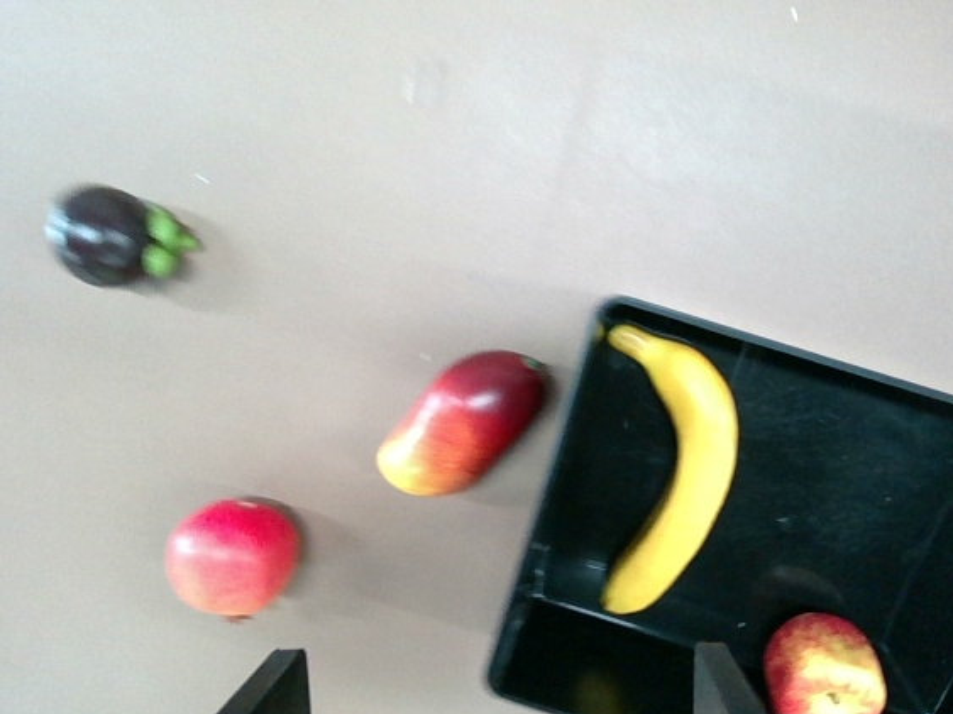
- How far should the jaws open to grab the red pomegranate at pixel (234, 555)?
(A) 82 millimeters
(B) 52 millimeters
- A
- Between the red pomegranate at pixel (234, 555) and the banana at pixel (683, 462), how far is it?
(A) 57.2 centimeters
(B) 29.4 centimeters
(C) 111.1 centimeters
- B
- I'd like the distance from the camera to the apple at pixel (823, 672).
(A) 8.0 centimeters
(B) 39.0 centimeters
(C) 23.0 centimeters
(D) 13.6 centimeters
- B
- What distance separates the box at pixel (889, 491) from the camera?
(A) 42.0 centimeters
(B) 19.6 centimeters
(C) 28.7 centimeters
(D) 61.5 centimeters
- A
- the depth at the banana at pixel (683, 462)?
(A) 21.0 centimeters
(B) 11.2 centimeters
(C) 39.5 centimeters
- C
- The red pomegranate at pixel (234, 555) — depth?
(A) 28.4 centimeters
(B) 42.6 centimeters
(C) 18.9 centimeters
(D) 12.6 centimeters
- B
